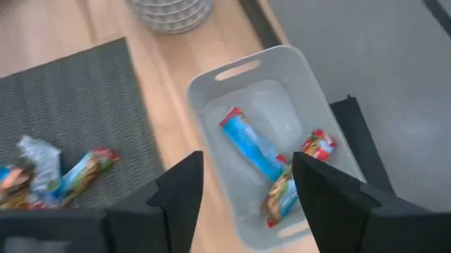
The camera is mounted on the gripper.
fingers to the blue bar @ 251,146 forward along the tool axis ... 16.6 centimetres.
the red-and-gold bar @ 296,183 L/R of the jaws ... Right.
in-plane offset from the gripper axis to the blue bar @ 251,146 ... 2.4 centimetres to the right / 7.0 centimetres down.
